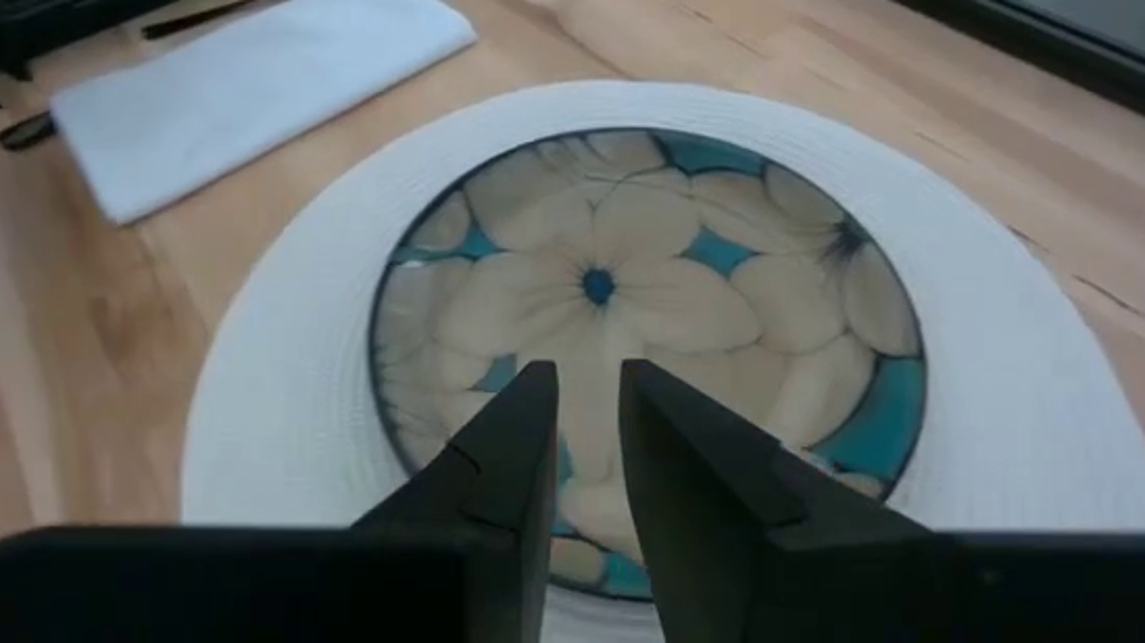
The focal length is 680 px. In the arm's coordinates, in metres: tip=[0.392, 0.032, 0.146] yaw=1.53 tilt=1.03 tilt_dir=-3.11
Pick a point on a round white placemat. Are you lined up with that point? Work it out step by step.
Round white placemat: at (1033, 458)
Where the gripper would land, going straight down: (599, 588)
Error right in the image ≈ 0.163 m
Error up in the image ≈ 0.049 m
Image right, in the arm's axes = (cos(yaw), sin(yaw)) = (cos(1.53), sin(1.53)) = (0.041, 0.999)
Image up, in the arm's axes = (-sin(yaw), cos(yaw)) = (-0.999, 0.041)
Move = error right · image right + error up · image up = 0.163 · (0.041, 0.999) + 0.049 · (-0.999, 0.041) = (-0.042, 0.165) m
Target = tip + move = (0.392, 0.032) + (-0.042, 0.165) = (0.350, 0.197) m
Distance to move = √((-0.042)² + 0.165²) = 0.170 m
Lined up (within 0.02 m)? 0.170 ≥ 0.02, so no
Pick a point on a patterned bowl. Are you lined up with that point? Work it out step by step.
Patterned bowl: at (622, 245)
Where the gripper would land, going straight down: (599, 588)
Error right in the image ≈ 0.020 m
Error up in the image ≈ 0.150 m
Image right, in the arm's axes = (cos(yaw), sin(yaw)) = (cos(1.53), sin(1.53)) = (0.041, 0.999)
Image up, in the arm's axes = (-sin(yaw), cos(yaw)) = (-0.999, 0.041)
Move = error right · image right + error up · image up = 0.020 · (0.041, 0.999) + 0.150 · (-0.999, 0.041) = (-0.149, 0.026) m
Target = tip + move = (0.392, 0.032) + (-0.149, 0.026) = (0.243, 0.058) m
Distance to move = √((-0.149)² + 0.026²) = 0.151 m
Lined up (within 0.02 m)? 0.151 ≥ 0.02, so no
